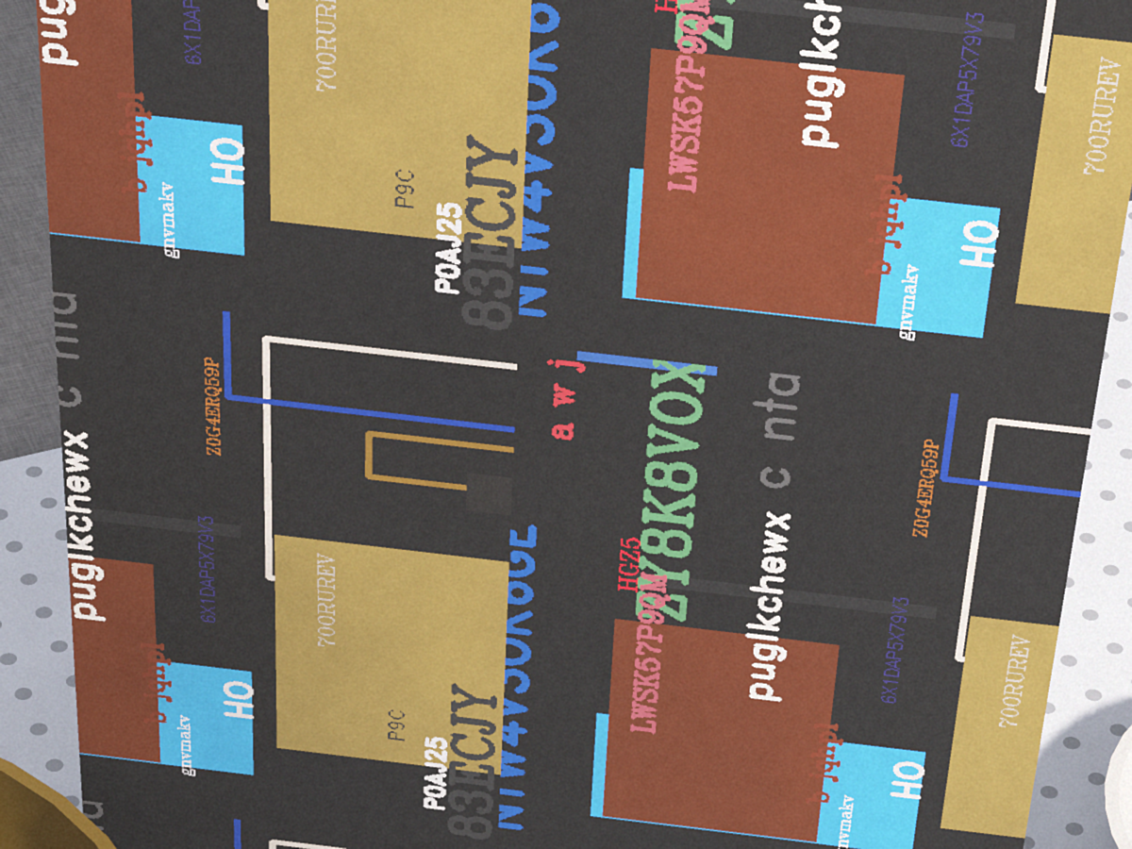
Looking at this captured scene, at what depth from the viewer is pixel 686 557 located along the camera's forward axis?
29.48 inches

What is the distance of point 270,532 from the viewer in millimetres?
758

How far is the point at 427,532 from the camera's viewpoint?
0.753 m

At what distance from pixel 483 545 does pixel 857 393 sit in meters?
0.082

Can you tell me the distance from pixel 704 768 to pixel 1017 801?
61 millimetres

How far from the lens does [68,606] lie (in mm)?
916

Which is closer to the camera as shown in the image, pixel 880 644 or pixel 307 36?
pixel 307 36

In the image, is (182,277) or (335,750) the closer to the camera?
(182,277)

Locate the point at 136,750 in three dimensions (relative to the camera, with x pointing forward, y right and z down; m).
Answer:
(0.801, -0.086, 0.065)

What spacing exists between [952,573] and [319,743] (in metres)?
0.136

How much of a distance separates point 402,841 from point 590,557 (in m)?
0.090

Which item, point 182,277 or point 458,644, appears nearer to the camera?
point 182,277

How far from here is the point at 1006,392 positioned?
713mm

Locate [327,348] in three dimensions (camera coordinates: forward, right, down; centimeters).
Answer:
(72.7, -4.3, -1.4)

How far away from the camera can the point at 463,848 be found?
807 millimetres

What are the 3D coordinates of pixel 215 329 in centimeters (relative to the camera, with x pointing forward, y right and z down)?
(72.8, -6.4, -1.7)

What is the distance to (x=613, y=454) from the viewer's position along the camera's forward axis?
2.410 ft

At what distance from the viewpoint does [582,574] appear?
755 mm

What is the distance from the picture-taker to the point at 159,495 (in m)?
0.756

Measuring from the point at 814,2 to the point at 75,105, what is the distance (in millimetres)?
132

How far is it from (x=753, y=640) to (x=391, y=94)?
13.8cm
